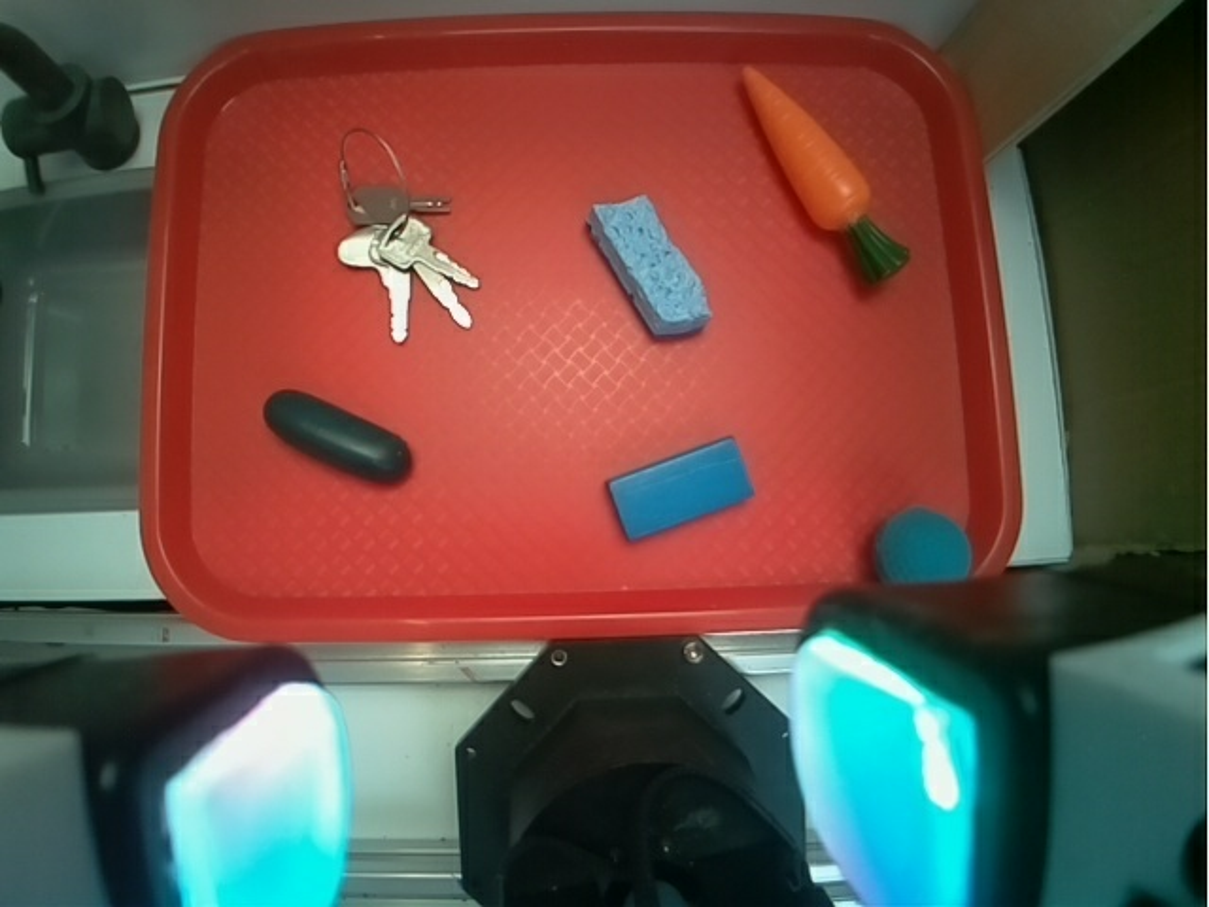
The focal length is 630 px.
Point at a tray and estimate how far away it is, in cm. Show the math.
Position in the image: (527, 513)
Endpoints: (146, 335), (1002, 319)
Apparent size = sqrt((1002 - 146)**2 + (335 - 319)**2) = 856 px
Physical size ~ 41.1 cm
Distance = focal length * physical size / apparent size = 630 * 41.1 / 856 = 30.2 cm
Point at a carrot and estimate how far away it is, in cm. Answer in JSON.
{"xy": [815, 152], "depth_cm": 29.1}
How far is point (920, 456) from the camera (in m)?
0.302
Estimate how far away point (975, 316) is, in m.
0.299
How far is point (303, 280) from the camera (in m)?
0.298
